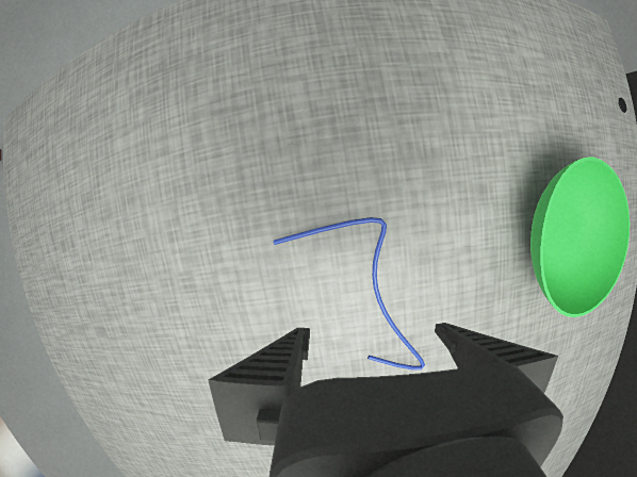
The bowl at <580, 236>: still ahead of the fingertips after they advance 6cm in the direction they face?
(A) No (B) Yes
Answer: B
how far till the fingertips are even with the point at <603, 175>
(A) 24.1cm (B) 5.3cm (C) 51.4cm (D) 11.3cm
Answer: B
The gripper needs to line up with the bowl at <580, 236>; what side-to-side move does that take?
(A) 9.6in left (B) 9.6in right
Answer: B
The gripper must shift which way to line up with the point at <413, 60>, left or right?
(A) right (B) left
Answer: A
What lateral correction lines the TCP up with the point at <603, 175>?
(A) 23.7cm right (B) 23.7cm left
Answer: A
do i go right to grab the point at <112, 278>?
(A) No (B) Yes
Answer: A
